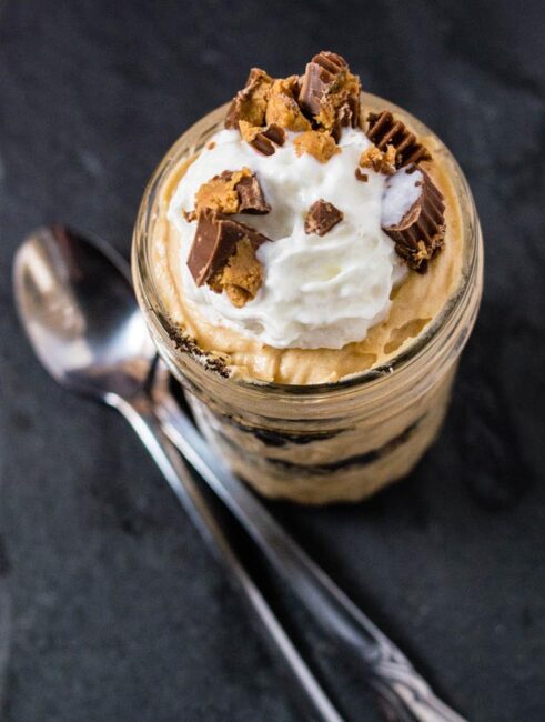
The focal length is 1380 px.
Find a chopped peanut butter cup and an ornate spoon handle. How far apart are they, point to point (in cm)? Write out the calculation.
Chopped peanut butter cup: at (420, 226), depth ≈ 28.5 cm
Ornate spoon handle: at (306, 577), depth ≈ 36.9 cm
Gap in the image plane ≈ 8.8 cm
Depth gap = 36.9 - 28.5 = 8.4 cm
Straight-line distance = √(gap in the image plane² + depth gap²) = √(8.8² + 8.4²) = 12.2 cm
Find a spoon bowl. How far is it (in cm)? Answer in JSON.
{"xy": [82, 314], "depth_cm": 39.4}
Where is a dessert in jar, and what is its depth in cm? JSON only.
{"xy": [310, 281], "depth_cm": 28.6}
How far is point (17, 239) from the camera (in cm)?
41.7
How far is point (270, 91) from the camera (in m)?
0.298
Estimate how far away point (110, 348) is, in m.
0.392
